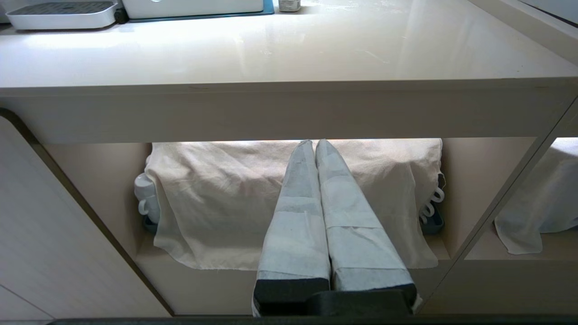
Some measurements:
1. Give the depth of the spot at (508,109) relative to the camera. (in inches) Number only.
17.0
2. The spot at (45,225) is how far from the camera, in inches? Number only.
25.3
3. Compare the depth of the spot at (484,104) and the spot at (103,257); which is closer to the camera?
spot at (484,104)
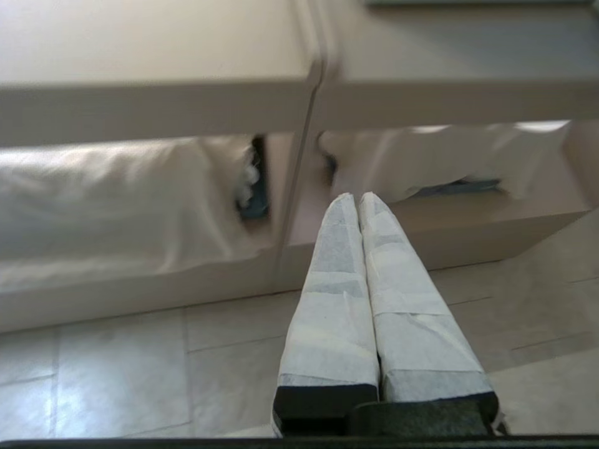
4. Give the depth of the spot at (204,179) relative to the camera. (in inches) Number only.
29.7
5. The spot at (463,30) is how far from the camera, in inches? Number only.
19.7
6. Compare the depth of the spot at (503,362) and the spot at (15,28); which is closer to the camera?
spot at (15,28)
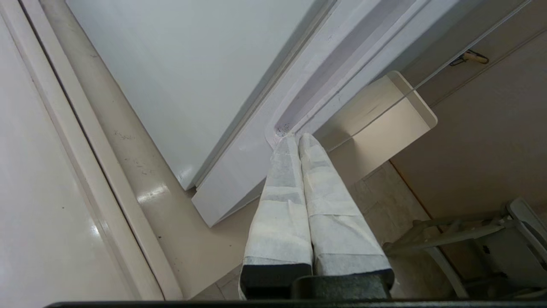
7. Give the depth of the spot at (509,285) relative to the camera. (in inches) Number only.
55.9
8. The spot at (19,90) is how far from the camera, in inches? Number only.
12.2
9. Compare the depth of the spot at (416,156) and the spot at (191,64); which is closer to the camera?
spot at (191,64)
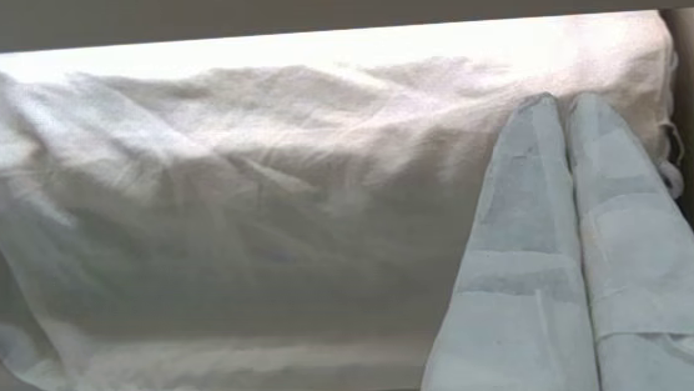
10. Give the depth of the spot at (53,88) relative to the camera. (in inches) Number only.
35.2
11. The spot at (361,189) is how far from the camera, in inches? Number only.
31.2
